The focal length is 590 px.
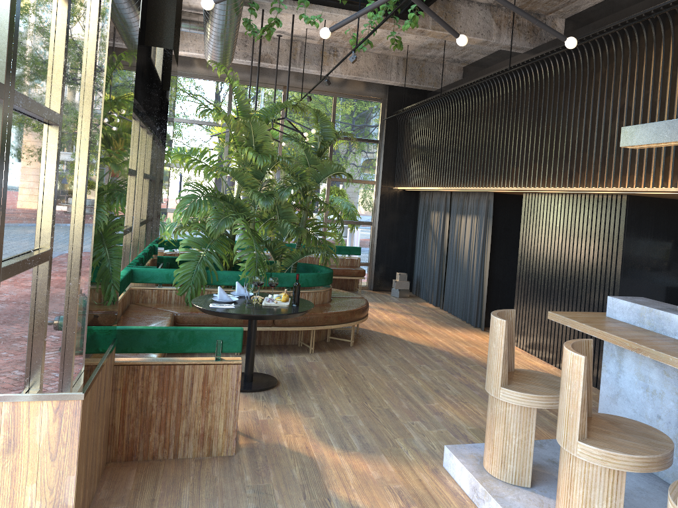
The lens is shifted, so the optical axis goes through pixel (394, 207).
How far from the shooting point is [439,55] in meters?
10.5

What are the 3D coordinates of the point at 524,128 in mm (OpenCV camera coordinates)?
(1529, -926, 6938)

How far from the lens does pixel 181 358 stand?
3.88m

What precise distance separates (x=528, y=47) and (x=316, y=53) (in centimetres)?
408

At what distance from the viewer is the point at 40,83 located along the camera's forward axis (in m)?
2.64

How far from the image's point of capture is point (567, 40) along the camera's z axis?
294 centimetres

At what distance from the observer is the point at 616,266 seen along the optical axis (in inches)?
235

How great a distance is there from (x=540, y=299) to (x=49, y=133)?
19.3 ft

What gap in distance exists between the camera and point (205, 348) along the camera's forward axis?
389 cm

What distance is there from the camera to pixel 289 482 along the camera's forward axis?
3.62 metres

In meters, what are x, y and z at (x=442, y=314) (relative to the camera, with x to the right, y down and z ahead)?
(0.78, 1.76, 9.59)

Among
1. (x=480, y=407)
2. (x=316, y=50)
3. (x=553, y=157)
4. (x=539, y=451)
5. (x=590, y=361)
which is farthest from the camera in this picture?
(x=316, y=50)

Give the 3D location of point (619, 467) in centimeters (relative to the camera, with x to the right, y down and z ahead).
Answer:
(102, 118, 267)

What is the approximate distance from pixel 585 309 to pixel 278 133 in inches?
269

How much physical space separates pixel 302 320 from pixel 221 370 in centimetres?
258

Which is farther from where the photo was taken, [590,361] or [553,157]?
[553,157]

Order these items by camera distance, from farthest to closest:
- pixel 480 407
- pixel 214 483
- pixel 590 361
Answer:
pixel 480 407, pixel 214 483, pixel 590 361

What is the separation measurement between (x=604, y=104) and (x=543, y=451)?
10.4 ft

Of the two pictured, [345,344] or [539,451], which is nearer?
[539,451]

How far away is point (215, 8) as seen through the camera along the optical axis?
5.70 meters

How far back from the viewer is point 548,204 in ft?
23.7

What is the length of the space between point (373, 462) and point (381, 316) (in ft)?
16.6
